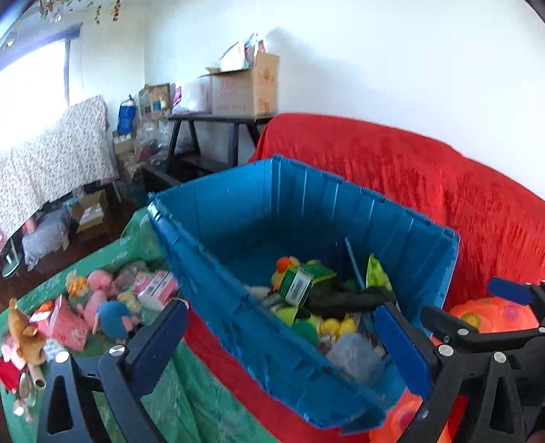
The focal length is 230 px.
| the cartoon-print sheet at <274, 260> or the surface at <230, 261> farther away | Not found. |
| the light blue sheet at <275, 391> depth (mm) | Can't see any light blue sheet. |
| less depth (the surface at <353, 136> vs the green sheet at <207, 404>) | green sheet at <207, 404> |
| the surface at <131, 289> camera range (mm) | 558 |
